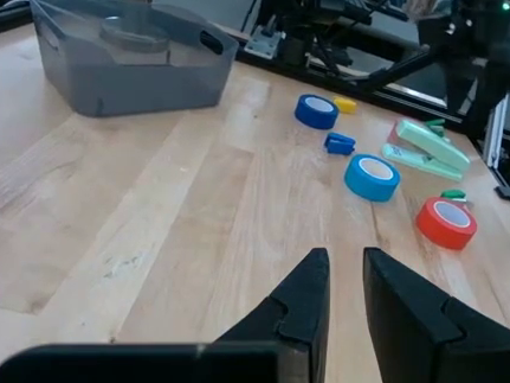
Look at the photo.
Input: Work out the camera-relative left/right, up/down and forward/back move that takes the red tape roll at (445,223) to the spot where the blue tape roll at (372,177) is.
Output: Left by 73 millimeters / up by 50 millimeters / forward by 28 millimeters
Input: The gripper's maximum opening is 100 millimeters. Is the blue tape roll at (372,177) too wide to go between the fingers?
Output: Nope
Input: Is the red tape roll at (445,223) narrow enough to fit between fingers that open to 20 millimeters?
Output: Nope
